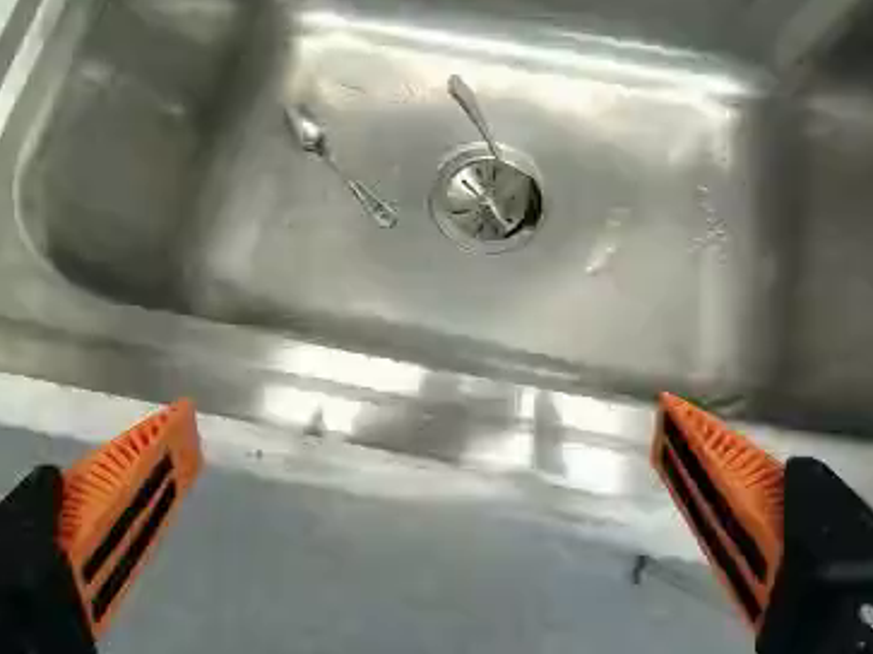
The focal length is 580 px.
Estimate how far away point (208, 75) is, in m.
0.491
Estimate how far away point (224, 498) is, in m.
1.050
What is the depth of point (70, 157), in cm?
35.5
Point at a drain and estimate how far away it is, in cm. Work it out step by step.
Position in the image: (487, 203)
Opposite edges: (431, 197), (542, 197)
Size in the image = 542 − 431 = 111 px
Physical size ≈ 10.5 cm
Distance = focal length × physical size ÷ size in the image = 580 × 10.5 ÷ 111 = 54.9 cm
